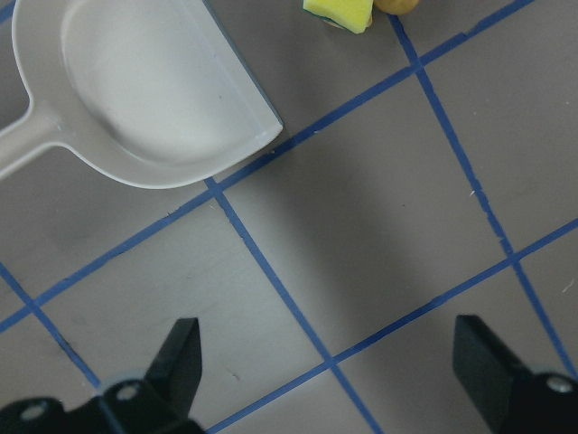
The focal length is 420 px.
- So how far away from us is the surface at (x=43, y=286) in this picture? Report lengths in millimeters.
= 452
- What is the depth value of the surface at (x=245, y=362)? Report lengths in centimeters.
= 48.4
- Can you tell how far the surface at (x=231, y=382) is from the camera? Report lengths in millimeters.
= 489
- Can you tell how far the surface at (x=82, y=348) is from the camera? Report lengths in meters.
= 0.470
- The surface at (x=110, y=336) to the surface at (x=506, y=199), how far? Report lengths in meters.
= 0.458
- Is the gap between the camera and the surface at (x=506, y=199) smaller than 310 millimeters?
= no
